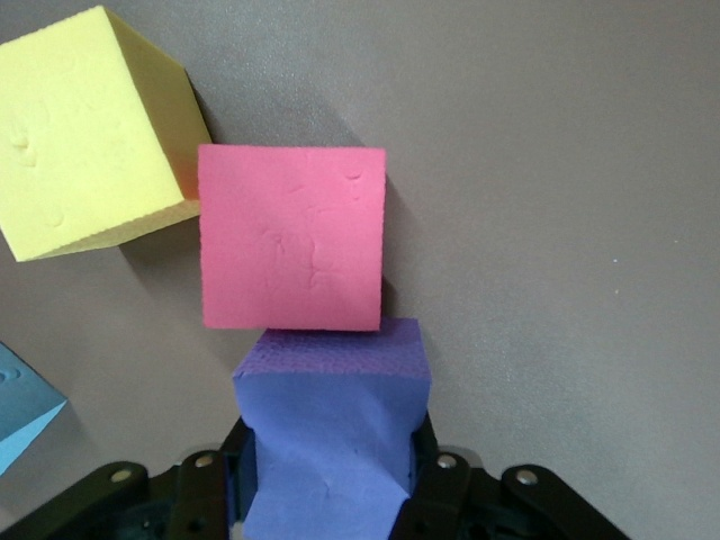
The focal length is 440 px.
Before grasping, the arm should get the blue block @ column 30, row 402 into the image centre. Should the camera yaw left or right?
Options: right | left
left

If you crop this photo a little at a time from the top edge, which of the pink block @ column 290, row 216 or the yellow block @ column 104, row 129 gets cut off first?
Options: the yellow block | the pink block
the yellow block

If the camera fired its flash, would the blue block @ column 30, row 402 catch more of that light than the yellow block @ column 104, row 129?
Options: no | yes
no

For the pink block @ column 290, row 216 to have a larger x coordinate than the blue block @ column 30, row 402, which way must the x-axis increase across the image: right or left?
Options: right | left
right

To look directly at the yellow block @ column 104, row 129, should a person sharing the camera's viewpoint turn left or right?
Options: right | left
left

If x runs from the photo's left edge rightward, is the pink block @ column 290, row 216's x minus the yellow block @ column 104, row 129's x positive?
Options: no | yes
yes

